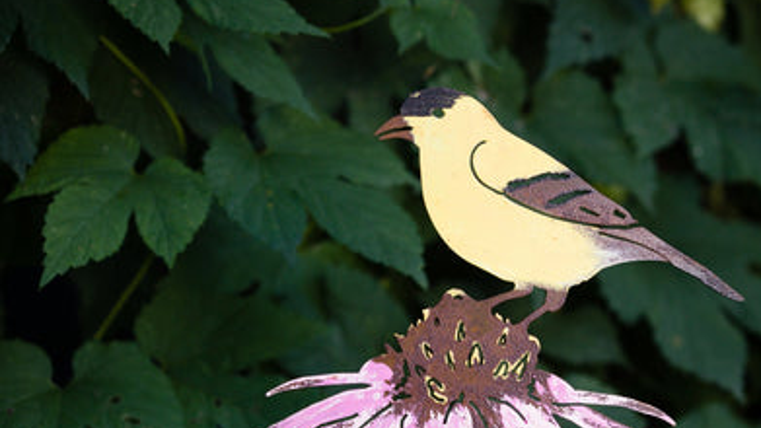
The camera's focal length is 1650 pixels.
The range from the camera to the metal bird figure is 58.6 centimeters.
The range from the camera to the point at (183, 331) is 76.8 centimeters.
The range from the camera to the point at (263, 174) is 73.0 centimeters.
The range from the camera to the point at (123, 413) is 70.2 centimeters.
